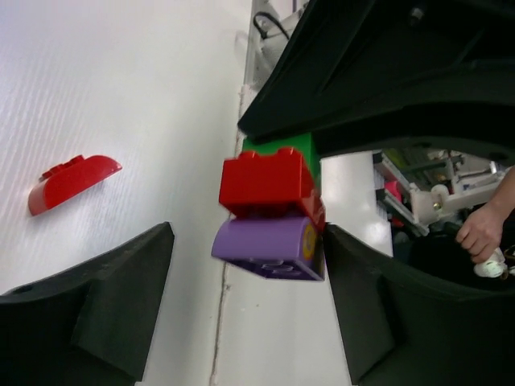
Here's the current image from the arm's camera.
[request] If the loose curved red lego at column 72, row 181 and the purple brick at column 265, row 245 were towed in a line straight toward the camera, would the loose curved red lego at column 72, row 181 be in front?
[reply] no
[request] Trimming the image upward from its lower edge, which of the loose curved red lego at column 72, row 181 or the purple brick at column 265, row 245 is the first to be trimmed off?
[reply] the purple brick
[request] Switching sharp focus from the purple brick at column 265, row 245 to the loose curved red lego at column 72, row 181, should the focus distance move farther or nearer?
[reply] farther
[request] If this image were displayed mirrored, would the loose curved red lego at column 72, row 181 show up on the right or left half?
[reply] right
